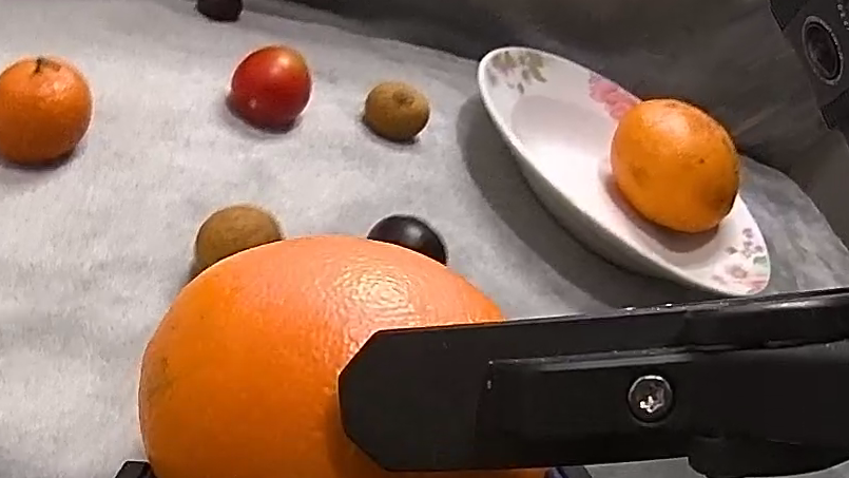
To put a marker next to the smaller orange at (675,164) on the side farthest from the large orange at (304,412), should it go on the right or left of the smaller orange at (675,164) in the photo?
right

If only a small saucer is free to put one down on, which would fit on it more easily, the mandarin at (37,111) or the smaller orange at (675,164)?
the mandarin

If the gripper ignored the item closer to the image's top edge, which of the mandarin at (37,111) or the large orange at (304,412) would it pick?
the large orange

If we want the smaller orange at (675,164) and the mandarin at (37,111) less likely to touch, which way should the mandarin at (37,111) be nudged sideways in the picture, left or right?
left

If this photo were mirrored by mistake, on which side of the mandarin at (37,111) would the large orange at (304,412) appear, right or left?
left

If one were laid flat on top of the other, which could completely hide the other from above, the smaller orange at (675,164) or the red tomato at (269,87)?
the smaller orange

